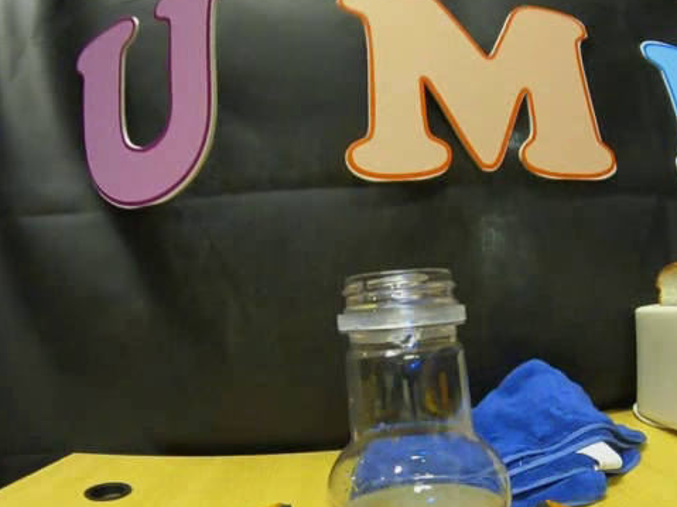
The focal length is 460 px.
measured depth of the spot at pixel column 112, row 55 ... 18.1 in.
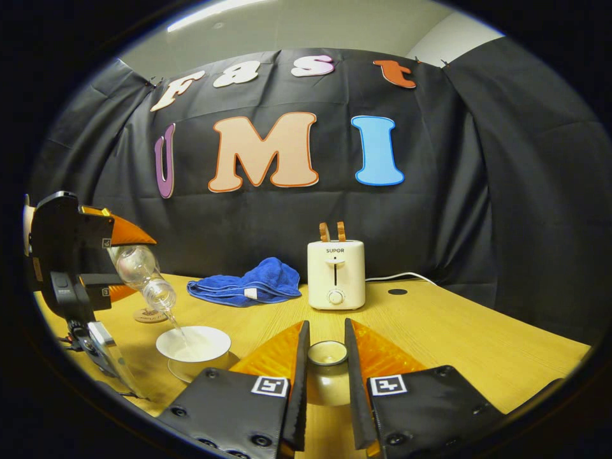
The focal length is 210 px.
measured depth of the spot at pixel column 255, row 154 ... 26.3 in.
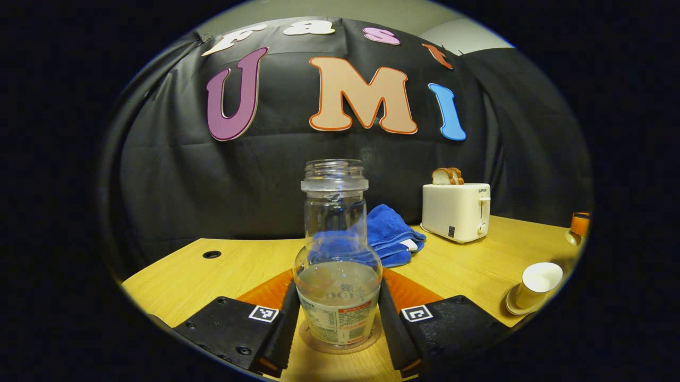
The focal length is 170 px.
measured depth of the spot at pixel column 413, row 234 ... 12.9 in.
